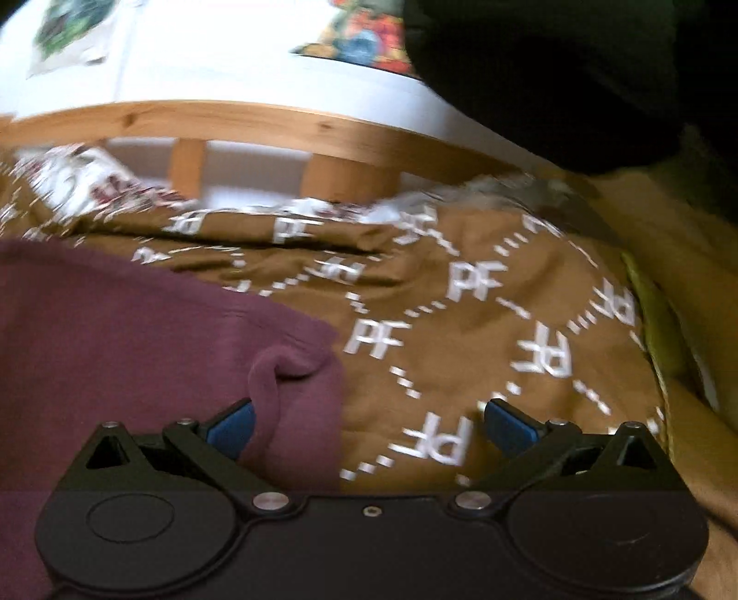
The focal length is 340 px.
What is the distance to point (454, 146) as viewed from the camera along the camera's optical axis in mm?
402

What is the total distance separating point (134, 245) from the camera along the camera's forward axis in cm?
23.3

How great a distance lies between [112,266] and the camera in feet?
0.665

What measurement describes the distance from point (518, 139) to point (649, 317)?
0.535 ft

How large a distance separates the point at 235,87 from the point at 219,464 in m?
0.519

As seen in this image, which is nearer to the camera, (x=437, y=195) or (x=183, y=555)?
(x=183, y=555)

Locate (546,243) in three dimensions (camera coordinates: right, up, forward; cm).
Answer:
(11.6, 4.8, 20.8)

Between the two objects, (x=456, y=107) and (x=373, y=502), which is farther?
(x=456, y=107)

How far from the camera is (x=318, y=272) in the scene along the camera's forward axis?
0.236m

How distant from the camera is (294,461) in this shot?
0.443 ft

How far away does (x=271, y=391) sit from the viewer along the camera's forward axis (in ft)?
0.525

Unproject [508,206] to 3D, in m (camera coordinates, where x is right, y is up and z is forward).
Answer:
(0.125, 0.101, 0.293)

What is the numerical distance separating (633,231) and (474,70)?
0.925 ft

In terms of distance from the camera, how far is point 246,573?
0.036 m

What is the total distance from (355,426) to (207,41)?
1.829 feet

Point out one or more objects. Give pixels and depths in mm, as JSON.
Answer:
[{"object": "yellow-green strip", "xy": [660, 323], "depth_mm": 193}, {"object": "dark mass", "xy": [577, 69], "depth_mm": 138}]

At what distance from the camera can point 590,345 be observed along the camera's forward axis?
0.169m
